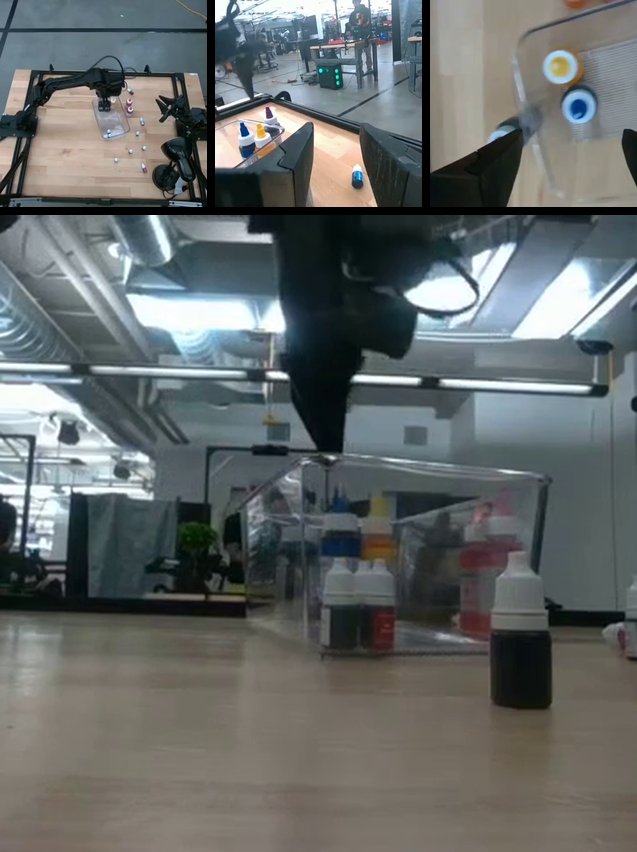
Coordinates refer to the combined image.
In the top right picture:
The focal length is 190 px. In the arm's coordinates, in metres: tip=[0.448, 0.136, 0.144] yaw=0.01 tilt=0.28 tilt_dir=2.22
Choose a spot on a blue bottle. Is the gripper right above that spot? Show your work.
Blue bottle: pixel (578, 107)
Where the gripper would land: (579, 120)
Error right in the image ≈ -0.001 m
Error up in the image ≈ 0.011 m
Image right, in the arm's axes = (cos(yaw), sin(yaw)) = (cos(0.01), sin(0.01)) = (1.000, 0.010)
Image up, in the arm's axes = (-sin(yaw), cos(yaw)) = (-0.010, 1.000)
Move = error right × image right + error up × image up = -0.001 × (1.000, 0.010) + 0.011 × (-0.010, 1.000) = (-0.001, 0.011) m
New position = tip + move = (0.448, 0.136) + (-0.001, 0.011) = (0.447, 0.147) m
Distance to move = √((-0.001)² + 0.011²) = 0.011 m
Lined up (within 0.02 m)? 0.011 < 0.02, so yes
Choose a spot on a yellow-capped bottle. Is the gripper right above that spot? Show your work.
Yellow-capped bottle: pixel (560, 66)
Where the gripper would land: (579, 120)
Error right in the image ≈ -0.016 m
Error up in the image ≈ 0.044 m
Image right, in the arm's axes = (cos(yaw), sin(yaw)) = (cos(0.01), sin(0.01)) = (1.000, 0.010)
Image up, in the arm's axes = (-sin(yaw), cos(yaw)) = (-0.010, 1.000)
Move = error right × image right + error up × image up = -0.016 × (1.000, 0.010) + 0.044 × (-0.010, 1.000) = (-0.016, 0.044) m
New position = tip + move = (0.448, 0.136) + (-0.016, 0.044) = (0.432, 0.180) m
Distance to move = √((-0.016)² + 0.044²) = 0.047 m
Lined up (within 0.02 m)? 0.047 ≥ 0.02, so no
